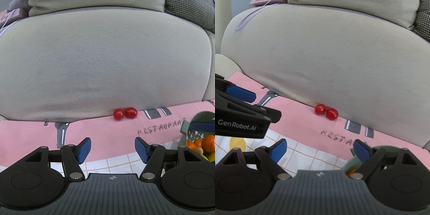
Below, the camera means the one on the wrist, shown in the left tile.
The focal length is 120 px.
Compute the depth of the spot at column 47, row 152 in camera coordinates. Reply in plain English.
About 0.084 m.
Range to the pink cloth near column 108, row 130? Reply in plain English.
About 0.309 m from the camera.
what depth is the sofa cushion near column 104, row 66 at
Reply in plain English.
It's 0.273 m away.
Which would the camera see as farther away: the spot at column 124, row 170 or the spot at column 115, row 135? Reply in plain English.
the spot at column 115, row 135
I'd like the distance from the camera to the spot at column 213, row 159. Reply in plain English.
It's about 0.199 m away.
